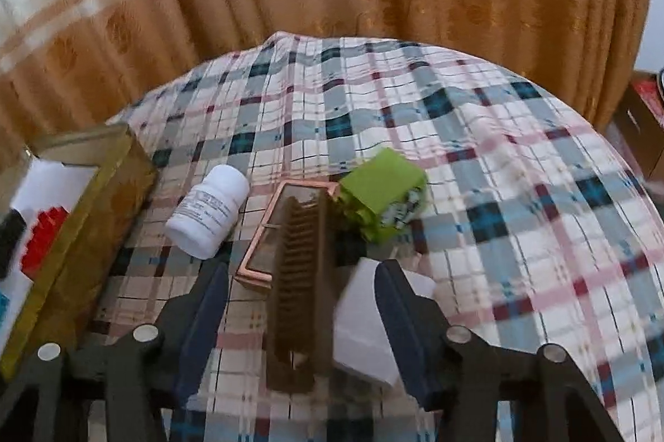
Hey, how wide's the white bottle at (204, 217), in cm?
It measures about 3.4 cm.

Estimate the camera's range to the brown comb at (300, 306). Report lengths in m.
0.137 m, roughly.

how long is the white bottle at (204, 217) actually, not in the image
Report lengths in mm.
Estimated 62 mm.

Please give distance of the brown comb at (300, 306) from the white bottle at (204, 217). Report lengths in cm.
My estimate is 8.2 cm.

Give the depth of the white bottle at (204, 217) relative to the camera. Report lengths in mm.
Depth: 190 mm.

